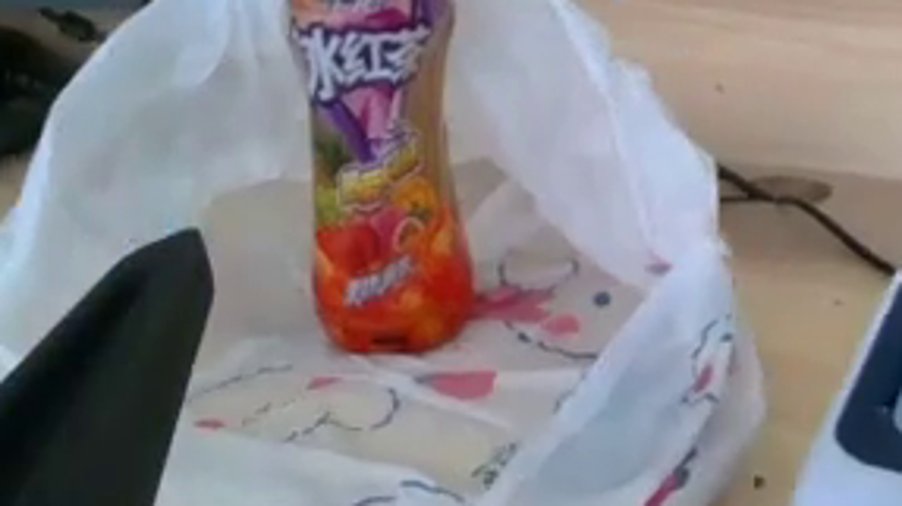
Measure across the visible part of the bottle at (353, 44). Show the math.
Actual size ≈ 5.6 cm
Opposite edges: (295, 49), (446, 38)
Size in pixels = sqrt((446 - 295)^2 + (49 - 38)^2) = 151 px
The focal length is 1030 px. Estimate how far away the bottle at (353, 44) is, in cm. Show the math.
Distance = focal length * actual size / size in pixels = 1030 * 5.6 / 151 = 38.2 cm
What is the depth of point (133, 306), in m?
0.105
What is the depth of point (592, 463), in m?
0.322
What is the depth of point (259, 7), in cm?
45.5
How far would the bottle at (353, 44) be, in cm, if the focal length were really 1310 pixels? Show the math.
Distance = focal length * actual size / size in pixels = 1310 * 5.6 / 151 = 48.6 cm
